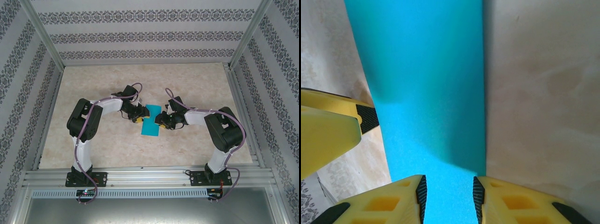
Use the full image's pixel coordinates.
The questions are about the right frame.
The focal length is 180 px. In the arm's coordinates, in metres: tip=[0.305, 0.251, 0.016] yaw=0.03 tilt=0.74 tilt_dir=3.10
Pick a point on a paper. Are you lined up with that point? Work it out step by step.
Paper: pixel (427, 70)
Going straight down, the gripper lands at: (461, 175)
Gap right in the picture: about -0.021 m
Gap up in the picture: about 0.053 m
Picture right, in the arm's axes = (cos(yaw), sin(yaw)) = (cos(0.03), sin(0.03)) = (1.000, 0.030)
Picture up, in the arm's axes = (-sin(yaw), cos(yaw)) = (-0.030, 1.000)
Move = gap right * picture right + gap up * picture up = -0.021 * (1.000, 0.030) + 0.053 * (-0.030, 1.000) = (-0.023, 0.052) m
New position = tip + move = (0.305, 0.251) + (-0.023, 0.052) = (0.282, 0.303) m
Length of the move = sqrt((-0.023)^2 + 0.052^2) = 0.057 m
Lined up (within 0.02 m)? 0.057 >= 0.02, so no
